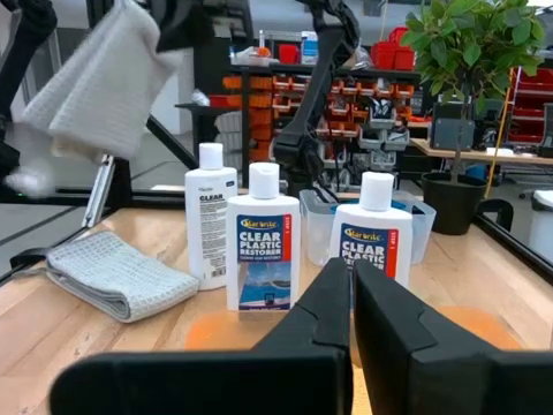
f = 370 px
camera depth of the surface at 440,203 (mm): 651
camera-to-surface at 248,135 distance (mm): 2865
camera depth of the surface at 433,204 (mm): 662
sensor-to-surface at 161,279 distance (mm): 457
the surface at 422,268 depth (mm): 537
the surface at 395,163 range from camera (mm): 2347
